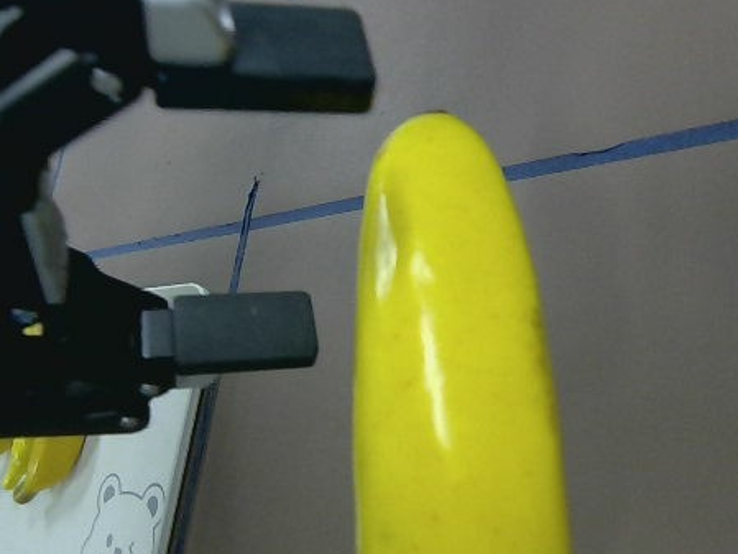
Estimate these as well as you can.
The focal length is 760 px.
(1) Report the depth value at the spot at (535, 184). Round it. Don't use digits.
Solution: forty-two centimetres
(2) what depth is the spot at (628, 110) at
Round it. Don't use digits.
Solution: thirty-nine centimetres
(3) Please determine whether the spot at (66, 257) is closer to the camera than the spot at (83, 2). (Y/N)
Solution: N
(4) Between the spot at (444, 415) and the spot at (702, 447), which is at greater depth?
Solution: the spot at (702, 447)
